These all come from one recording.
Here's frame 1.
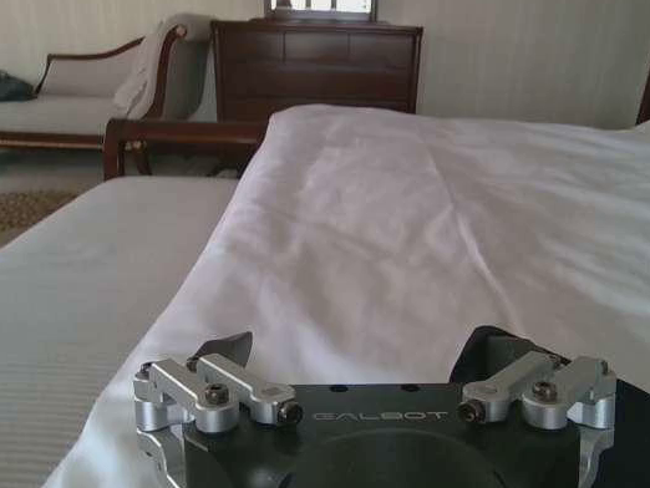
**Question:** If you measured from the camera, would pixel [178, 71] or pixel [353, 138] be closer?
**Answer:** Pixel [353, 138].

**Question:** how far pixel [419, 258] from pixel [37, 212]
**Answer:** 89.8 inches.

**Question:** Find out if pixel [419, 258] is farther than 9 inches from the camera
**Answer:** Yes.

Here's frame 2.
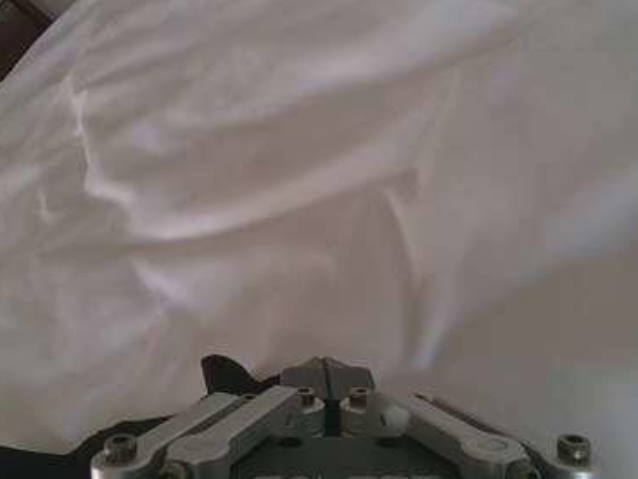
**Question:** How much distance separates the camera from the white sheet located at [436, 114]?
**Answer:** 10.9 inches.

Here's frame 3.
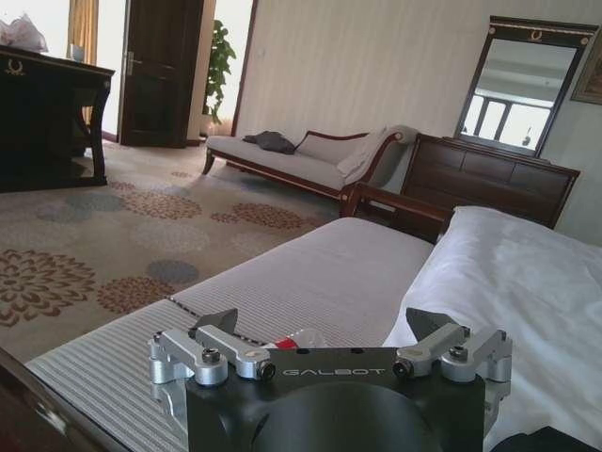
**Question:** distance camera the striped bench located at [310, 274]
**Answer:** 39.4 inches.

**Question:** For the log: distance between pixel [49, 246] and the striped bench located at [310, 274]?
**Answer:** 54.5 inches.

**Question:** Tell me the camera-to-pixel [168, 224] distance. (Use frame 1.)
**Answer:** 40.9 inches.

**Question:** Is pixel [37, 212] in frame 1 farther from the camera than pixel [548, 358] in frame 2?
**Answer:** Yes.

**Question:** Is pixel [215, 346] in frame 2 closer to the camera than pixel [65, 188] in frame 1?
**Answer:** Yes.

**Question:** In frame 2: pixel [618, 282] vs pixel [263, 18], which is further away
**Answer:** Pixel [263, 18].

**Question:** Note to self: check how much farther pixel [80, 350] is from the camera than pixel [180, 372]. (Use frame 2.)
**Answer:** 3.1 inches.

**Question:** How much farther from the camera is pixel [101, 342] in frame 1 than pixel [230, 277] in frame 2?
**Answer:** 12.4 inches.

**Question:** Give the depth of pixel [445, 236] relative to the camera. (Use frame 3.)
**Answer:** 50.1 inches.

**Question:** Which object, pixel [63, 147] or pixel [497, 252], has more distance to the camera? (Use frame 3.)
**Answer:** Pixel [63, 147].

